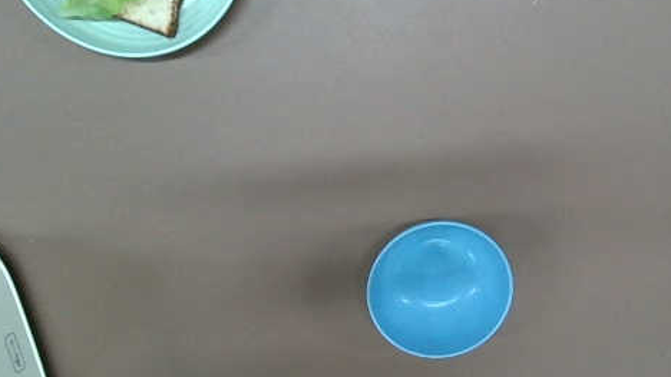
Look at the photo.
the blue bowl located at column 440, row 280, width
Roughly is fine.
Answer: It's about 0.14 m across.
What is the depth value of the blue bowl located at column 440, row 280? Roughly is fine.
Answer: Estimated at 0.56 m.
